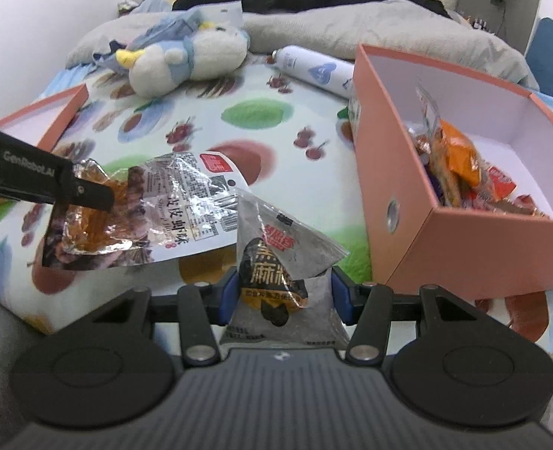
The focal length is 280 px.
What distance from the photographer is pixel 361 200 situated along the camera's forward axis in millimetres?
291

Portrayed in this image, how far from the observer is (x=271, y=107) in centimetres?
40.5

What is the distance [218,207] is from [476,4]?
2339 mm

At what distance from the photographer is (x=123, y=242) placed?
0.184 m

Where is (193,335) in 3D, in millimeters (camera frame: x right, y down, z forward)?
(-21, 28, 65)

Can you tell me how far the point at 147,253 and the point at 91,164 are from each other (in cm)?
9.3

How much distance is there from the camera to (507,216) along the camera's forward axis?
119 millimetres

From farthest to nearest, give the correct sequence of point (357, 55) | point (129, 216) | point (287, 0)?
point (287, 0) > point (357, 55) > point (129, 216)

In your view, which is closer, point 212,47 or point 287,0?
point 212,47

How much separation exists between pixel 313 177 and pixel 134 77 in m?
0.352

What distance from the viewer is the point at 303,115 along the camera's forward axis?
39.0cm

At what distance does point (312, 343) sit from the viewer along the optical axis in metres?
0.125

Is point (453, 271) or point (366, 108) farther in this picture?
point (366, 108)

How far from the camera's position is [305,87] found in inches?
17.74

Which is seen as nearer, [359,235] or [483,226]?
[483,226]

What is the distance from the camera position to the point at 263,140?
0.353 metres

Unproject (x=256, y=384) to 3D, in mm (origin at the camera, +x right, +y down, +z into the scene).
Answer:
(-4, 32, 49)

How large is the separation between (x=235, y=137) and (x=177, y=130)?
0.093 m

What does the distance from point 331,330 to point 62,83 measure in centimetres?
89.6

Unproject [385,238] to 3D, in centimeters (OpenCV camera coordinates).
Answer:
(8.2, 1.1, 20.1)

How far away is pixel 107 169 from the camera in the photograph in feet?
1.048

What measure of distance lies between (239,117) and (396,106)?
239 mm

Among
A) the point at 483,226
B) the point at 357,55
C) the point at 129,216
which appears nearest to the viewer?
the point at 483,226
